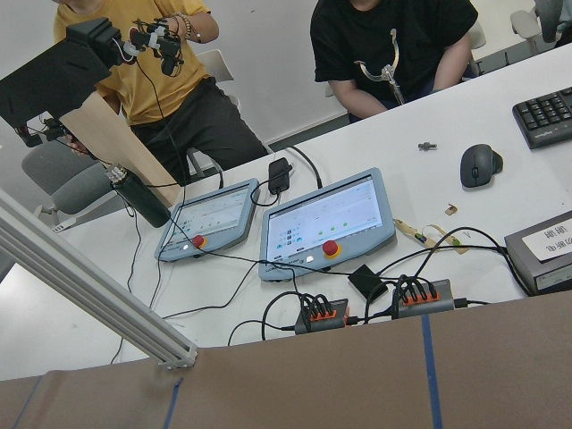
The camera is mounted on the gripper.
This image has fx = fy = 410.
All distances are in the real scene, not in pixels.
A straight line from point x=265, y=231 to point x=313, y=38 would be 795 mm long.
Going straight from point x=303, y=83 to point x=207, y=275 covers 1698 mm.
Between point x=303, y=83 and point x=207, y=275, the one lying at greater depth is point x=303, y=83.
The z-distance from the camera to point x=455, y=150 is 872 mm.
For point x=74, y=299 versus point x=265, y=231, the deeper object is point x=265, y=231.
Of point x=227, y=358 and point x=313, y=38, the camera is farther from point x=313, y=38.
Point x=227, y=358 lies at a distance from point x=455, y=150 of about 617 mm.
